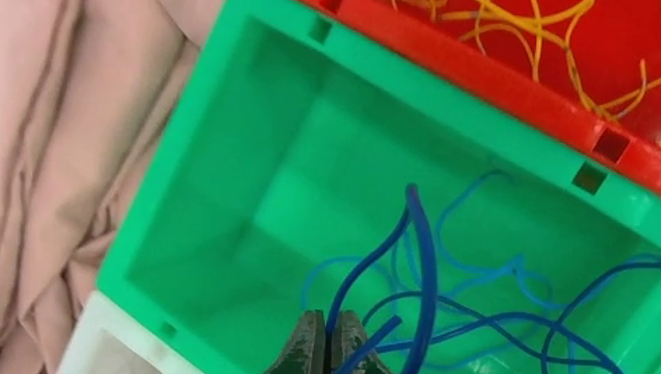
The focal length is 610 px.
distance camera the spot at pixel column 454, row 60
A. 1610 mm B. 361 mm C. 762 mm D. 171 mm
D
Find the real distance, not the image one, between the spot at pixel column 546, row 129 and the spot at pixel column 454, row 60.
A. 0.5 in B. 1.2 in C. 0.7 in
B
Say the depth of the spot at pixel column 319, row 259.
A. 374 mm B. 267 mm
B
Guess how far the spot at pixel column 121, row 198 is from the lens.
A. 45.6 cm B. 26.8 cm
B
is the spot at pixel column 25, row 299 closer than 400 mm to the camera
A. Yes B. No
A
